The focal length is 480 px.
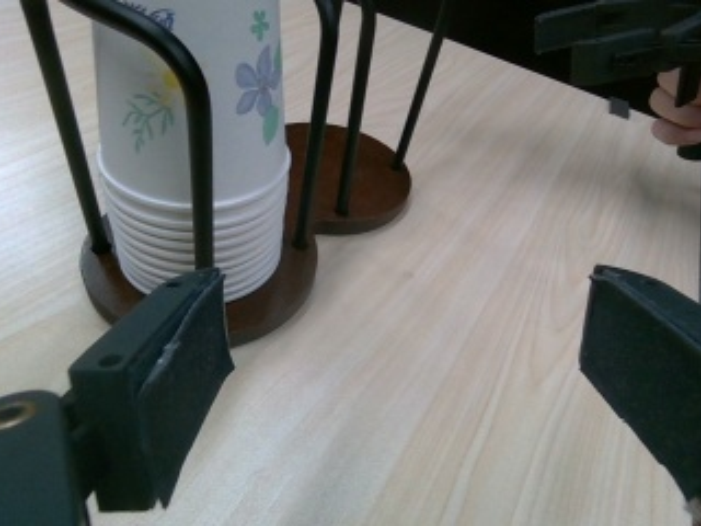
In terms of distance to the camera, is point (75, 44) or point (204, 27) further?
point (75, 44)

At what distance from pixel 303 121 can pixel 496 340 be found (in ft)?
0.720

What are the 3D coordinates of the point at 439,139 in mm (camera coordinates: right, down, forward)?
(70, -97, 372)

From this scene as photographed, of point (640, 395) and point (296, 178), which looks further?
point (296, 178)

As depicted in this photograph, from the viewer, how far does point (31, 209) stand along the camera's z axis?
24.3 cm

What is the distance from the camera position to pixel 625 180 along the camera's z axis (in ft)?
1.220

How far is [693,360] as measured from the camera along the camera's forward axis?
6.6 centimetres

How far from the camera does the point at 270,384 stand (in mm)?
194

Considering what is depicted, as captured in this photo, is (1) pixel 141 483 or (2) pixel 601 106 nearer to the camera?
(1) pixel 141 483

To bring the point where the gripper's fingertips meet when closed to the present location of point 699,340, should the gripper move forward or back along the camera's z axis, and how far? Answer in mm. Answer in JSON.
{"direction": "back", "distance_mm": 48}

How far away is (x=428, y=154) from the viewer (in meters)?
0.352

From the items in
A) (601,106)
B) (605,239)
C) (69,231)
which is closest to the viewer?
(69,231)

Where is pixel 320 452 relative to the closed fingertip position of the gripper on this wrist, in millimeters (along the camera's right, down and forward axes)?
(-23, 63, 64)

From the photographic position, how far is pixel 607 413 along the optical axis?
8.24 inches

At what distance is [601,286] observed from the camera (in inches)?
3.44

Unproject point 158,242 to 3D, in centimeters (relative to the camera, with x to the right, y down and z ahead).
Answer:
(-7.2, -0.8, 18.0)

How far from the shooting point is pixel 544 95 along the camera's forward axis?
0.479 metres

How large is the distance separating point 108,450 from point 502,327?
20.4cm

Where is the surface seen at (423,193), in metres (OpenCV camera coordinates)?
(0.048, -0.045, 0.312)

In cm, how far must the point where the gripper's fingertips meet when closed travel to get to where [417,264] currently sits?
15.0

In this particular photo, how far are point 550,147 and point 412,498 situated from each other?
322mm

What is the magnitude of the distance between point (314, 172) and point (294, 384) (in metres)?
0.092

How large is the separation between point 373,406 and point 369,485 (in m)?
0.032

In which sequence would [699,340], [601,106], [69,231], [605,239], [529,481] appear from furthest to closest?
[601,106], [605,239], [69,231], [529,481], [699,340]

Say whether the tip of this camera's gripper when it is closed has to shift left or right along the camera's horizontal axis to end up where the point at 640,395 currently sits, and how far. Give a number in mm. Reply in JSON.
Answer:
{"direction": "right", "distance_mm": 37}

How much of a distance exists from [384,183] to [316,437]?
16.6 centimetres

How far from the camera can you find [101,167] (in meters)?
0.179
